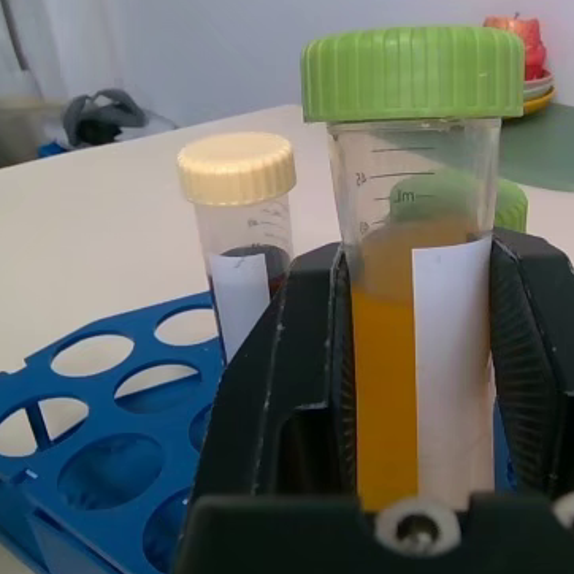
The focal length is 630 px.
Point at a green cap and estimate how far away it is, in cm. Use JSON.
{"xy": [436, 72], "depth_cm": 7.6}
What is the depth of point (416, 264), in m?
0.09
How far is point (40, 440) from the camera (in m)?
0.19
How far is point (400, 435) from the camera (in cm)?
9.6
